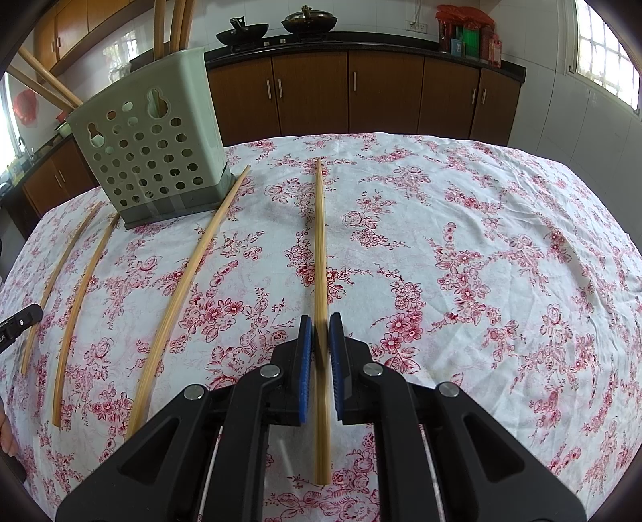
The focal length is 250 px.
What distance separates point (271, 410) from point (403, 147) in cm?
30.0

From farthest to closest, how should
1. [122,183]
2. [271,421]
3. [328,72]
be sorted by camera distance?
1. [328,72]
2. [122,183]
3. [271,421]

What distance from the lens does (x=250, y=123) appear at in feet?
3.706

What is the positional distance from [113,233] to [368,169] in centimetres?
27.7

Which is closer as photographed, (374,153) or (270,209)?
(270,209)

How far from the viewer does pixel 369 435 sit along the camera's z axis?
3.52 inches

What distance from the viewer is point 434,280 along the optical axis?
0.142 meters

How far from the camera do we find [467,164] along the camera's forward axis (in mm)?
248

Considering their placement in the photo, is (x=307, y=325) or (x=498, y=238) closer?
(x=307, y=325)

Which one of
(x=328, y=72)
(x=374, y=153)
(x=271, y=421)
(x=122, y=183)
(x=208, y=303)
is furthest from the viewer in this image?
(x=328, y=72)

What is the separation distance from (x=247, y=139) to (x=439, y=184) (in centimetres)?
125.6

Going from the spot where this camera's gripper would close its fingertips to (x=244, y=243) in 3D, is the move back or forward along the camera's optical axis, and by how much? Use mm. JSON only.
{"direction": "forward", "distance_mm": 42}

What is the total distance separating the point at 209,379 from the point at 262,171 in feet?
0.651

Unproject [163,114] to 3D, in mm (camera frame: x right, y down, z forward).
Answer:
(-113, -105, 128)

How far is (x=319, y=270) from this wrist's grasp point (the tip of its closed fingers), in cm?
3.6

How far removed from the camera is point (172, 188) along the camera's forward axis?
180 mm

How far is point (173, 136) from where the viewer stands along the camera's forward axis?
0.144 m

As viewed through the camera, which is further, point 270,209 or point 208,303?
point 270,209

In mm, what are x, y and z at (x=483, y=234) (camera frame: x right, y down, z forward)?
(131, -21, 168)

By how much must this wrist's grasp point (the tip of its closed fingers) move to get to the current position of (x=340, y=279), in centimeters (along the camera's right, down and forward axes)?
(1.1, -2.5, 1.8)

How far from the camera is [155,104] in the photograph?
11.9 cm

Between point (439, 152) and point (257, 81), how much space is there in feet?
3.652

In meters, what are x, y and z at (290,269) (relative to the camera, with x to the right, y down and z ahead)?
(-0.019, 0.005, 0.153)

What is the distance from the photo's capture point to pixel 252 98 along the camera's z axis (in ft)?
3.359

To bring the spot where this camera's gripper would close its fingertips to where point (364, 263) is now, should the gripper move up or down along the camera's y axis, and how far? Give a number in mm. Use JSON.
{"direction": "up", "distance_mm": 35}

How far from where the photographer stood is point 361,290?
141 mm

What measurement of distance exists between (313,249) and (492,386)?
0.139 metres
